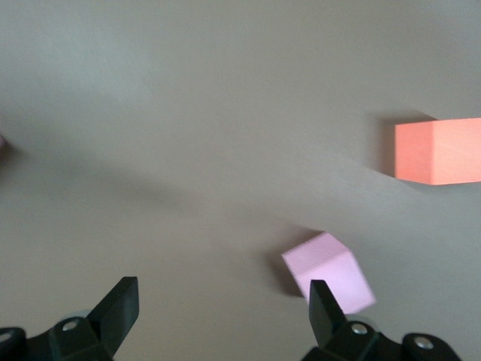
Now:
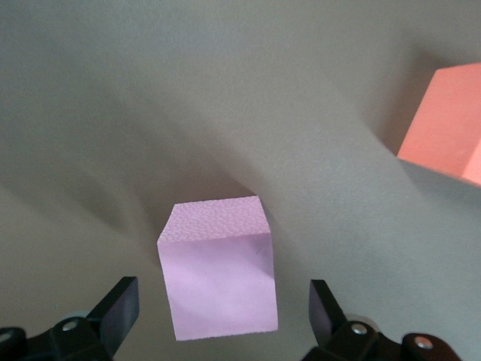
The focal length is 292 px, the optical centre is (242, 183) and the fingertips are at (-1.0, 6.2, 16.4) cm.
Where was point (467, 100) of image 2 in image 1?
[417, 143]
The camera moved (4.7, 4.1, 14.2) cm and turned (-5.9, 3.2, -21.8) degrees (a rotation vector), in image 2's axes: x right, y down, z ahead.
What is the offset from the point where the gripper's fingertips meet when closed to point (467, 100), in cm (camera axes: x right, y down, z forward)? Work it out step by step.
Same point in image 1: (417, 143)
Lens distortion: small
Without the rotation = (417, 143) rotated by (5.9, -3.2, 21.8) degrees = (405, 178)
Parallax in y = 178 - 100 = 78 px
Pixels from centre = 178 - 183 = -5 px
Depth = (focal length * move down - pixels from centre * move ahead) / parallax = (292 * 4.1 - (-5) * 14.2) / 78 = (1197.2 - (-71)) / 78 = 1268.2 / 78 = 16.3 cm
Right of the camera ~ 12.7 cm
Down from the camera ~ -4.7 cm
From the fingertips = (right, down, depth) - fingertips = (12.7, -4.7, 16.3) - (-1.0, 6.2, 16.4) = (13.7, -10.9, -0.1) cm
Between the fingers? no
